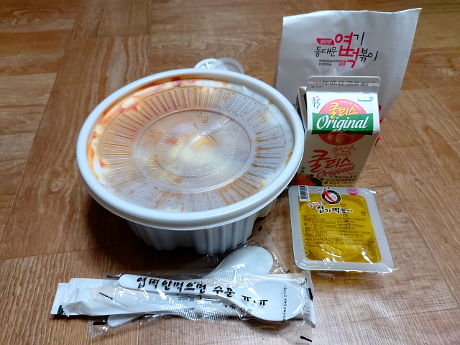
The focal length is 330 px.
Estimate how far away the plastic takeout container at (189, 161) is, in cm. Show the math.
Opposite edges: (76, 158), (302, 158)
Actual span across the line of sight ≈ 25.1 cm
Apparent span = 302 − 76 = 226 px
Depth = focal length × actual span ÷ apparent span = 330 × 25.1 ÷ 226 = 36.7 cm
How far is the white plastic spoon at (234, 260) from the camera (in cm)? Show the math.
Opposite edges: (107, 318), (273, 260)
Actual span across the line of sight ≈ 16.1 cm
Apparent span = √((273 − 107)² + (318 − 260)²) = 176 px
Depth = focal length × actual span ÷ apparent span = 330 × 16.1 ÷ 176 = 30.2 cm
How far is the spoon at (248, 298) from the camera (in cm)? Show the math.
Opposite edges: (122, 286), (302, 292)
Actual span across the line of sight ≈ 16.0 cm
Apparent span = √((302 − 122)² + (292 − 286)²) = 180 px
Depth = focal length × actual span ÷ apparent span = 330 × 16.0 ÷ 180 = 29.3 cm
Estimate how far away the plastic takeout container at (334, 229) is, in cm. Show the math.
Opposite edges: (291, 231), (384, 231)
Actual span across the line of sight ≈ 9.4 cm
Apparent span = 384 − 291 = 93 px
Depth = focal length × actual span ÷ apparent span = 330 × 9.4 ÷ 93 = 33.4 cm
